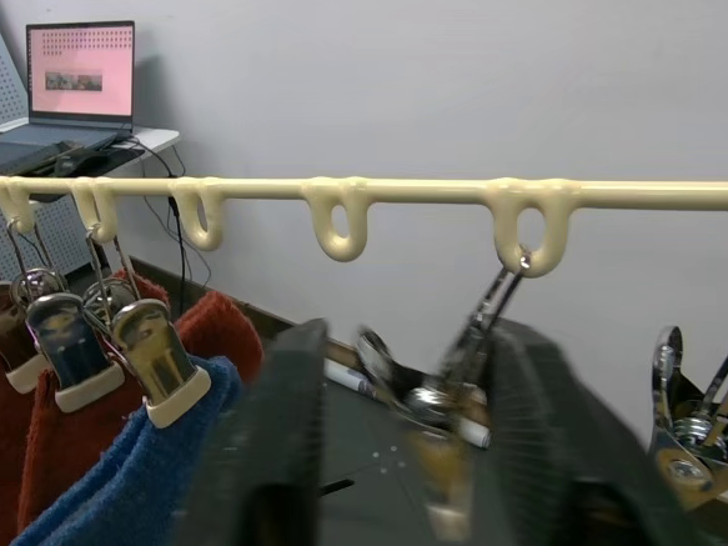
1. Which has the larger distance to the camera, the spot at (x=50, y=168) or the spot at (x=300, y=385)?
the spot at (x=50, y=168)
2. How much distance separates the camera from the spot at (x=482, y=385)? Give it in millimeters.
about 95 millimetres
3. distance camera the spot at (x=262, y=382)
Give it in millimeters.
about 78 millimetres
4. distance camera the spot at (x=121, y=151)
Give it in millimeters.
about 997 millimetres
5. What's the camera's distance to the spot at (x=140, y=135)? Give it in millimeters.
about 1069 millimetres
6. Give the depth of the spot at (x=553, y=414) relative to the camera. Give it in millimeters.
about 71 millimetres
